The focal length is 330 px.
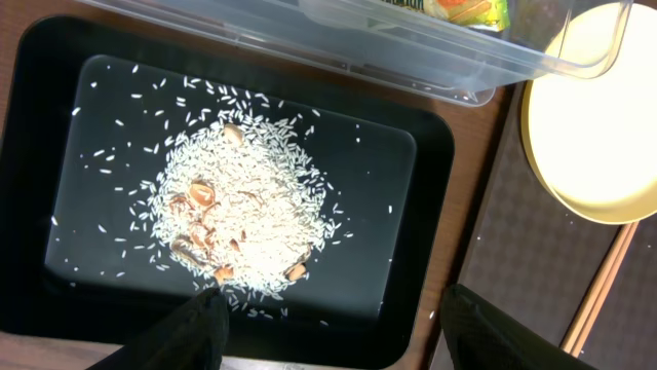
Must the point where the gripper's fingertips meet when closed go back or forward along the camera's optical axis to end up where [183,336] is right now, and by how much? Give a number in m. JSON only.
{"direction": "back", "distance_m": 0.022}

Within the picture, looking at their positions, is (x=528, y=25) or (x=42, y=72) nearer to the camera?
(x=42, y=72)

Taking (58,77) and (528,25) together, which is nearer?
(58,77)

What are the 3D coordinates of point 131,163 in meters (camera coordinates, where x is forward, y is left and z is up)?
(0.233, 0.140, 0.015)

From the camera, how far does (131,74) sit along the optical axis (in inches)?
9.02

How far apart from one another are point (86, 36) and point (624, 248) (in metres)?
0.47

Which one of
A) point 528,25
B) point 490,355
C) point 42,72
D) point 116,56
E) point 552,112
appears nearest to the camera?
point 490,355

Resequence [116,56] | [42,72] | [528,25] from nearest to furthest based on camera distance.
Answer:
1. [42,72]
2. [116,56]
3. [528,25]

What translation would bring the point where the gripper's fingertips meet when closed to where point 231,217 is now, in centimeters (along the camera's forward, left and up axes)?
(15.1, 7.3, 1.0)

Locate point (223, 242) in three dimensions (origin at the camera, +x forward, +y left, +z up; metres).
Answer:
(0.246, 0.080, -0.042)

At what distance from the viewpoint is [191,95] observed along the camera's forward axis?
0.24 m

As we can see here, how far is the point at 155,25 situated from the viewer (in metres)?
0.23

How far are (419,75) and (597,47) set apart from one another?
0.11 meters

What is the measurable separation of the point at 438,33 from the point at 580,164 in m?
0.23

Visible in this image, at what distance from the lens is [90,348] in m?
0.24

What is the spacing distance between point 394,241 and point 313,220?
2.74 inches

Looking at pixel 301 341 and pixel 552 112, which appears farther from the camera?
pixel 552 112

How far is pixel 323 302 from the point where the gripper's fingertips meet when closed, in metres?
0.18

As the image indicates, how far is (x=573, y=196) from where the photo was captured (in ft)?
0.98

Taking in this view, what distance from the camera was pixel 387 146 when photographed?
0.27 meters

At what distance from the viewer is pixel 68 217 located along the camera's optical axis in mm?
229

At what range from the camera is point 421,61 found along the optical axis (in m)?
0.22

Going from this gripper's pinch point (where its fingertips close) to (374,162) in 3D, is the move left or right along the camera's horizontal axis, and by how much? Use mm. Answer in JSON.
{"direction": "right", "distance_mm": 35}

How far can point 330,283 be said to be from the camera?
0.873ft

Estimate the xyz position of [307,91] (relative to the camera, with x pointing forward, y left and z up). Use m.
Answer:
(0.242, 0.017, 0.068)

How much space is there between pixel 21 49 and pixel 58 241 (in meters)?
0.12
